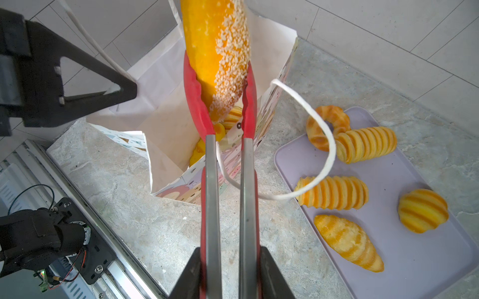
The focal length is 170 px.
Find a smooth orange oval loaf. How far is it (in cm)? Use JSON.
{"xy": [215, 51], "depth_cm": 10.5}
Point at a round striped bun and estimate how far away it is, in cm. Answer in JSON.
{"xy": [422, 210], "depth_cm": 32.8}
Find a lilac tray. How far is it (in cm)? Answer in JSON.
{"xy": [415, 258], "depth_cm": 34.4}
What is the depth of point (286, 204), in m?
0.387
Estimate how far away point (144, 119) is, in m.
0.216
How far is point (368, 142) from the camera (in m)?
0.355
